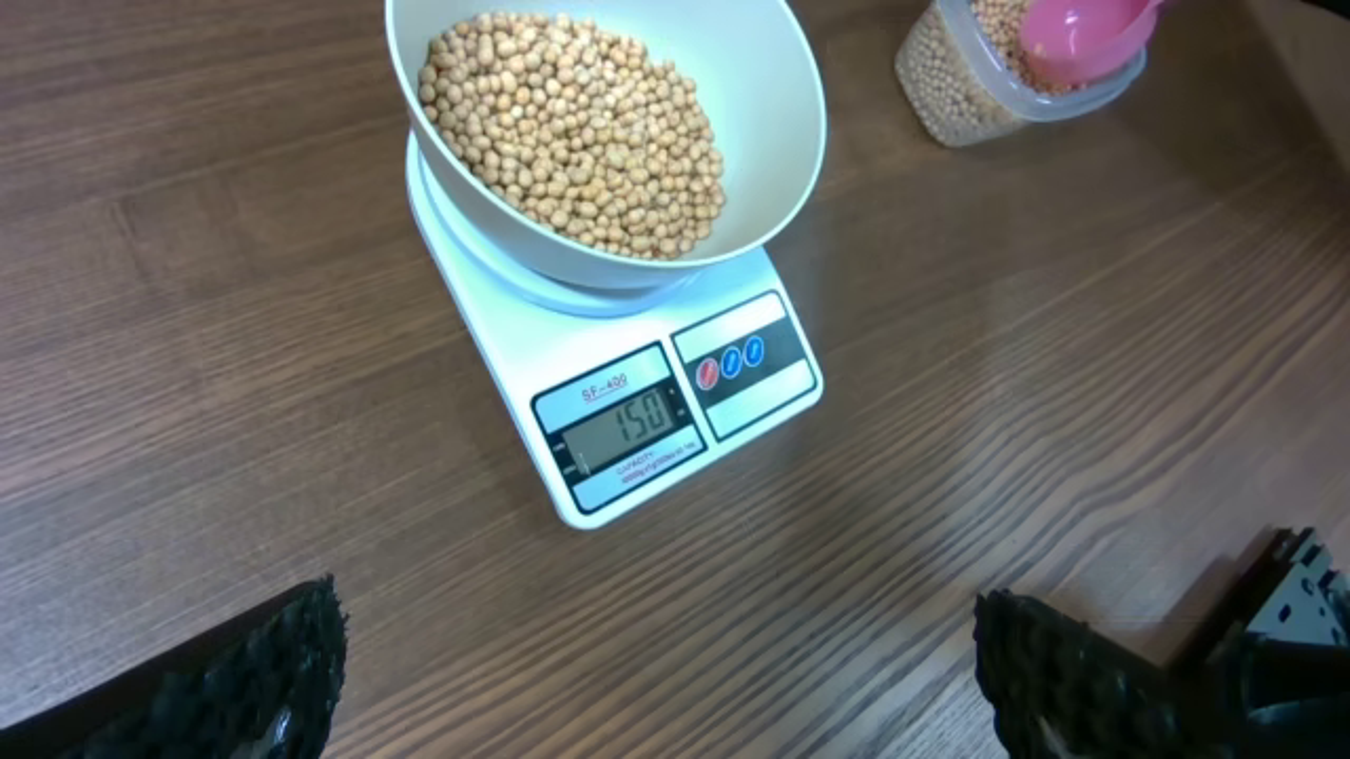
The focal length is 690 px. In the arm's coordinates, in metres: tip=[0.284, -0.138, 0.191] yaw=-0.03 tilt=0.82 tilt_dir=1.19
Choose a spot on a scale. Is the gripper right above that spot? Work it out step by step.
Scale: at (644, 376)
Going straight down, the gripper lands at: (499, 600)
Gap right in the image ≈ 0.053 m
Gap up in the image ≈ 0.097 m
Image right, in the arm's axes = (cos(yaw), sin(yaw)) = (cos(-0.03), sin(-0.03)) = (1.000, -0.030)
Image up, in the arm's axes = (-sin(yaw), cos(yaw)) = (0.030, 1.000)
Move = gap right × image right + gap up × image up = 0.053 × (1.000, -0.030) + 0.097 × (0.030, 1.000) = (0.056, 0.095) m
Goal = tip + move = (0.284, -0.138) + (0.056, 0.095) = (0.340, -0.043) m
Length of the move = √(0.056² + 0.095²) = 0.110 m
Lined up (within 0.02 m)? 0.110 ≥ 0.02, so no
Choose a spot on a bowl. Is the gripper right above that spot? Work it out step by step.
Bowl: at (733, 43)
Going straight down, the gripper lands at: (499, 600)
Gap right in the image ≈ 0.072 m
Gap up in the image ≈ 0.238 m
Image right, in the arm's axes = (cos(yaw), sin(yaw)) = (cos(-0.03), sin(-0.03)) = (1.000, -0.030)
Image up, in the arm's axes = (-sin(yaw), cos(yaw)) = (0.030, 1.000)
Move = gap right × image right + gap up × image up = 0.072 × (1.000, -0.030) + 0.238 × (0.030, 1.000) = (0.079, 0.236) m
Goal = tip + move = (0.284, -0.138) + (0.079, 0.236) = (0.363, 0.098) m
Length of the move = √(0.079² + 0.236²) = 0.249 m
Lined up (within 0.02 m)? 0.249 ≥ 0.02, so no
